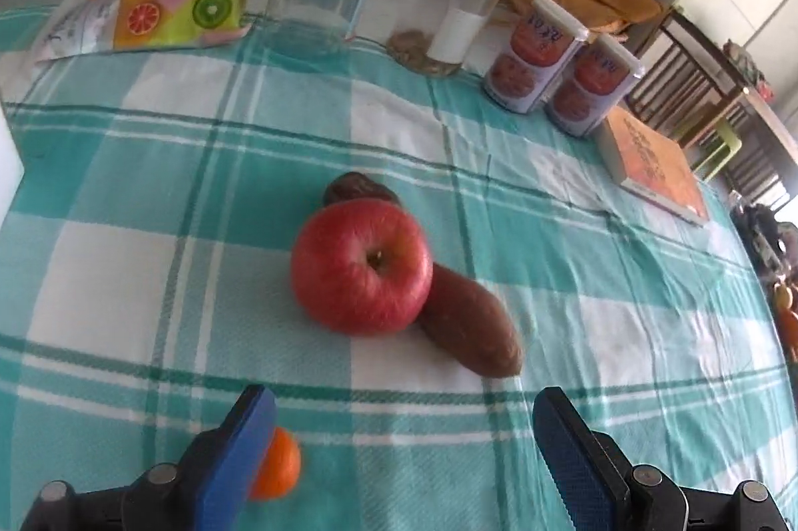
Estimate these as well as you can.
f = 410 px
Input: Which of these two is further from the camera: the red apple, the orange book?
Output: orange book
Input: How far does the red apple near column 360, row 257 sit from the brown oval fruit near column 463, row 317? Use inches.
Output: 2.6
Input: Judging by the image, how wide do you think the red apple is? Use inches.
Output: 2.5
